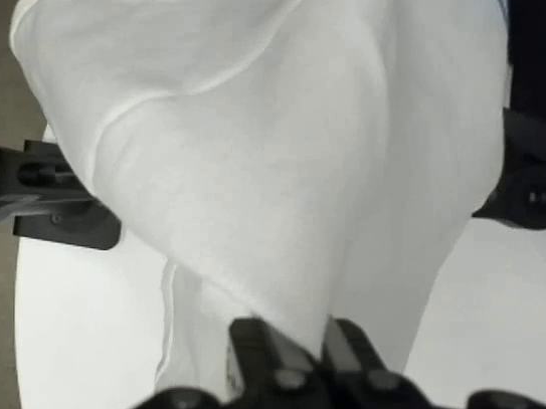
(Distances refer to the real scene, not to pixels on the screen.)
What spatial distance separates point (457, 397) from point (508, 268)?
0.10 metres

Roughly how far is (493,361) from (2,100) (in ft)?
3.67

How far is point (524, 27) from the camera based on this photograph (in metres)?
0.53

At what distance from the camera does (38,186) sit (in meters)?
0.32

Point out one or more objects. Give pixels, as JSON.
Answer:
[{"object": "white cloth", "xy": [252, 126]}]

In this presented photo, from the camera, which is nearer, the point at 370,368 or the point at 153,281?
the point at 370,368

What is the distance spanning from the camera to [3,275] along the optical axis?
51.68 inches

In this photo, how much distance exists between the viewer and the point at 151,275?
0.57 m

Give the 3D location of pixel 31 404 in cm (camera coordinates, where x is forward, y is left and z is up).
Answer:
(58.4, 20.0, -16.7)

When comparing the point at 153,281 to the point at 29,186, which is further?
the point at 153,281

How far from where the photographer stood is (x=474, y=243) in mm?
559

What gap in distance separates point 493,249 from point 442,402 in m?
0.12

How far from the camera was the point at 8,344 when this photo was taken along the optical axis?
51.51 inches

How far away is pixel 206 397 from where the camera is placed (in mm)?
119

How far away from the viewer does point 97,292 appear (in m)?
0.58

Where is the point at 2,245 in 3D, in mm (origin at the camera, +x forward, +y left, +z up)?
(1314, 501, -74)

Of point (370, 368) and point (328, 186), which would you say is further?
point (328, 186)

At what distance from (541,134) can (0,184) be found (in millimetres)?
224
